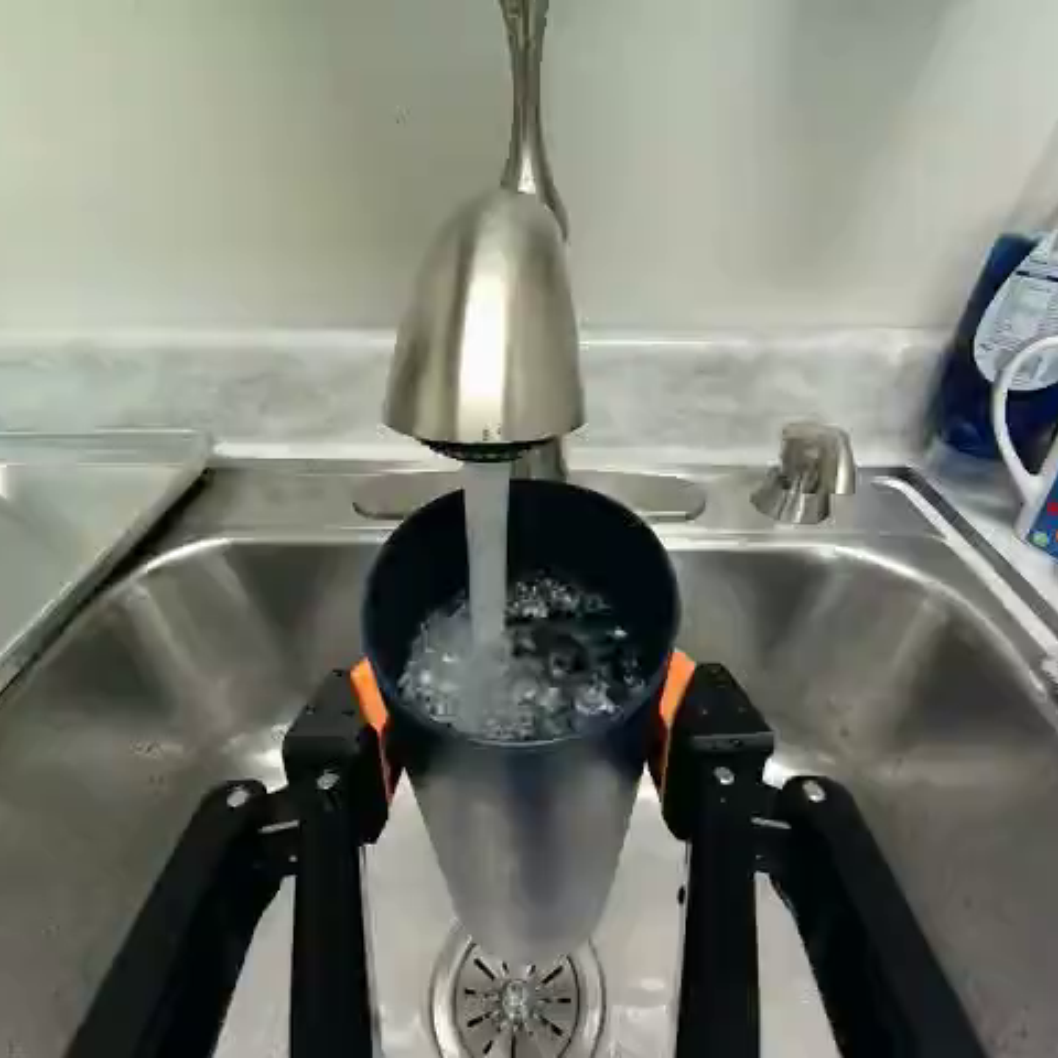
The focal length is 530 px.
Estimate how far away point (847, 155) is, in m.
0.346
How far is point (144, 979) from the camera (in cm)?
8.5
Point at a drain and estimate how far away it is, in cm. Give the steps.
Position in the image: (497, 1008)
Edges: (430, 992), (602, 992)
Apparent size = 602 - 430 = 172 px
Actual size ~ 11.4 cm
Depth = focal length * actual size / apparent size = 530 * 11.4 / 172 = 35.1 cm
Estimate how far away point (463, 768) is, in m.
0.104
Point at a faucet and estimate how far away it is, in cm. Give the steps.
Position in the image: (816, 468)
Edges: (790, 521), (832, 429)
Apparent size = sqrt((832 - 790)**2 + (521 - 429)**2) = 101 px
Actual size ~ 6.7 cm
Depth = focal length * actual size / apparent size = 530 * 6.7 / 101 = 35.2 cm
